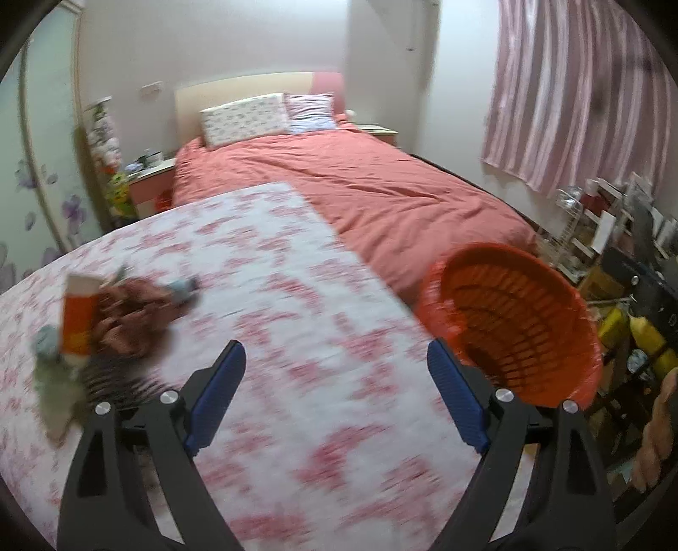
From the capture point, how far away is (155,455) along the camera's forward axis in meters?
0.041

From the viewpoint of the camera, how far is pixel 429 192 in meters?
1.058

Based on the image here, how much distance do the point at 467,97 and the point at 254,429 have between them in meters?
2.959

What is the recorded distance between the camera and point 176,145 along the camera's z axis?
1603 millimetres

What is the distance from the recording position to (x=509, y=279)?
0.354 meters

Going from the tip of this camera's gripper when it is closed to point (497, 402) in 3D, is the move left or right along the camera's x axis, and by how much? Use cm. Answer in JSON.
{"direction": "right", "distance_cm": 5.1}

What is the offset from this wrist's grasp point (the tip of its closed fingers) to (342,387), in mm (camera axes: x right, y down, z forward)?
(3, 45, 48)

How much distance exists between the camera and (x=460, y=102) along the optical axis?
2026mm

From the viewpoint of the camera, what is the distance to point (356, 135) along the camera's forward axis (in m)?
1.745

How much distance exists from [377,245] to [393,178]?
0.597 meters

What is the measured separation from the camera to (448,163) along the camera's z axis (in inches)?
98.86

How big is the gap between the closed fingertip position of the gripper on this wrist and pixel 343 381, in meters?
0.066

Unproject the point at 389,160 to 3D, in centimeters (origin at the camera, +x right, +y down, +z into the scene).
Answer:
(29.0, -66.4, 136.1)

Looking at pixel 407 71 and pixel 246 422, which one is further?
pixel 407 71

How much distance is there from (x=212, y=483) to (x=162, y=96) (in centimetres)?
229.8

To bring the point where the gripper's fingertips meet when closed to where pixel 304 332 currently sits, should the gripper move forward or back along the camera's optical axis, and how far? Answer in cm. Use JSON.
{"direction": "forward", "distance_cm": 8.3}

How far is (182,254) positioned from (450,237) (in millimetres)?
751

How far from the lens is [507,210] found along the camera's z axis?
99.5 cm

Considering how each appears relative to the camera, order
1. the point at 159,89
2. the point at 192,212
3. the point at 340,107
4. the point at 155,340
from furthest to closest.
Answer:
1. the point at 340,107
2. the point at 159,89
3. the point at 192,212
4. the point at 155,340

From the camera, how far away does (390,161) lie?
1349 millimetres

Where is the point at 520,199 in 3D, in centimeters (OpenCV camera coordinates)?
(170.1, -73.0, 191.8)

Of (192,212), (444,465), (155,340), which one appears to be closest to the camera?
(444,465)

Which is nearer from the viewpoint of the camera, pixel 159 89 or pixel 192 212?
pixel 192 212

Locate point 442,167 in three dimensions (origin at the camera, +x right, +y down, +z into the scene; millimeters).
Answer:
(1179, -1248, 2607)

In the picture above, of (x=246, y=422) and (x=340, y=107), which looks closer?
(x=246, y=422)

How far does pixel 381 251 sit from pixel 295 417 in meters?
0.587

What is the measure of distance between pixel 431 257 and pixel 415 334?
0.531 meters
